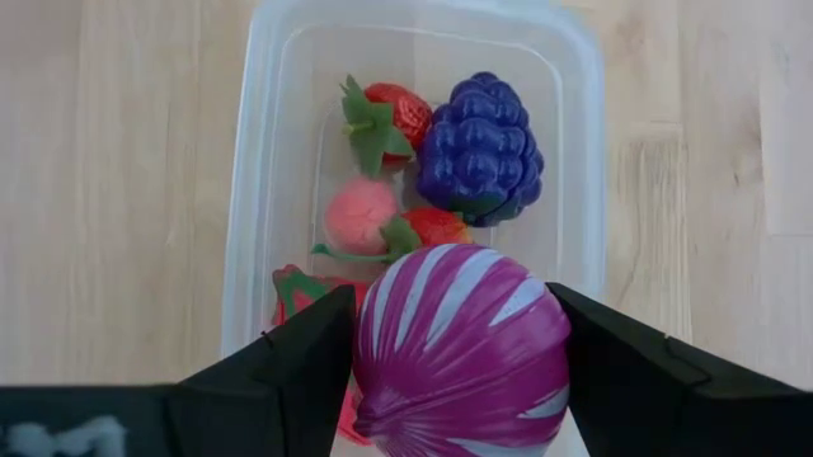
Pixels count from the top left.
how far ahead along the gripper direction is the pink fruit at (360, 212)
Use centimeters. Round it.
5cm
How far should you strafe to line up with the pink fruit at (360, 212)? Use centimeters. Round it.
left: 3cm
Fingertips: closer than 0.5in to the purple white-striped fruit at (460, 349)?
nope
